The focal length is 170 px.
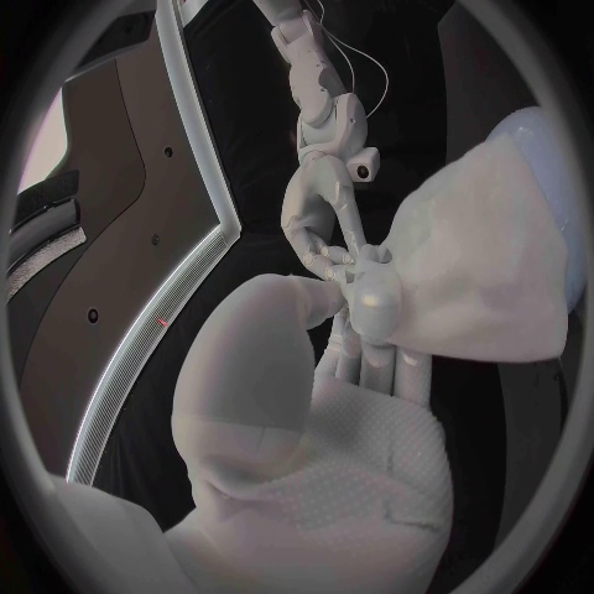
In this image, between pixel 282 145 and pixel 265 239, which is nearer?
pixel 282 145

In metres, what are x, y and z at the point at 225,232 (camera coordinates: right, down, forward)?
(-0.678, -0.497, 1.437)

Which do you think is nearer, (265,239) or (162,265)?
(162,265)

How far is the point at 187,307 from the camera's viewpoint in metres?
1.13

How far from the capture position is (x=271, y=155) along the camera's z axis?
110.5 centimetres

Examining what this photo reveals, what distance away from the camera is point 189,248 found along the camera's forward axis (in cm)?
114.4

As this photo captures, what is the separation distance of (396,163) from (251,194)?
1178 millimetres

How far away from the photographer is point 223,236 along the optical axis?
1419mm

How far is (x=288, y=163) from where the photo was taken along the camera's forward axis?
1.11 meters

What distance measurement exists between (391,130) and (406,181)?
0.906ft

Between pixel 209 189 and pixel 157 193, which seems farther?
pixel 209 189

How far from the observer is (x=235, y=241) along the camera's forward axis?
1532mm

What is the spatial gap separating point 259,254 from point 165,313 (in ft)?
2.66

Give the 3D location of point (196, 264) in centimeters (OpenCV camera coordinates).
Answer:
(-83.5, -22.4, 121.1)

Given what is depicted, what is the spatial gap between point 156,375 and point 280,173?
4.790 feet

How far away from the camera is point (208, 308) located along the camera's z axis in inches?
41.14

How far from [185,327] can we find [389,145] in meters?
1.64

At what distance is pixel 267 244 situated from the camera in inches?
51.65

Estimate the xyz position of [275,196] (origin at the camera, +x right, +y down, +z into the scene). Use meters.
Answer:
(-0.193, -0.685, 1.298)

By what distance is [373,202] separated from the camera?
1.04 meters

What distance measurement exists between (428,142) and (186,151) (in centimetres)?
169.0
